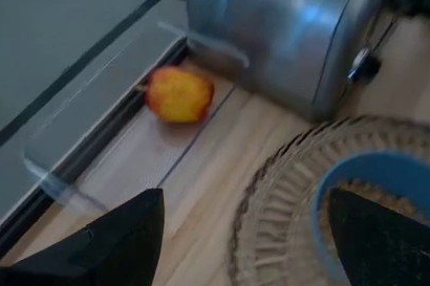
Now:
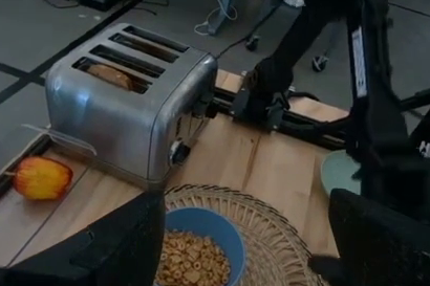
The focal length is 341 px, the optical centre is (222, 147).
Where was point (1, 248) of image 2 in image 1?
[132, 182]
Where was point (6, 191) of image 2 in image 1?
[138, 109]
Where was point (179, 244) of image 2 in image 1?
hidden
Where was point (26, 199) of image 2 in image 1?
[161, 120]
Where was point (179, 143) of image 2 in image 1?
[368, 51]
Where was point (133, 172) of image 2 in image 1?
[295, 92]
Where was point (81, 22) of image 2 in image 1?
out of view
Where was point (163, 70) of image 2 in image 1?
out of view
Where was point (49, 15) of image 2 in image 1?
out of view
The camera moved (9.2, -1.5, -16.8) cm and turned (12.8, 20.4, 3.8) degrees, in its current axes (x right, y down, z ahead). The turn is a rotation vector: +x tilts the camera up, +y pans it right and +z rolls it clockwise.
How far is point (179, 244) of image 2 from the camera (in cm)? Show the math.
In image 1: hidden, so can't triangulate
Depth: about 51.2 cm
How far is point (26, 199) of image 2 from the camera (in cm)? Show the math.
In image 1: (161, 120)
Lens distortion: small
Corrected for the turn = (161, 120) rotated by (-12.8, -20.4, -3.8) degrees = (20, 208)
Parallax in y = 208 - 199 = 9 px, too small to triangulate
Depth: about 57.8 cm
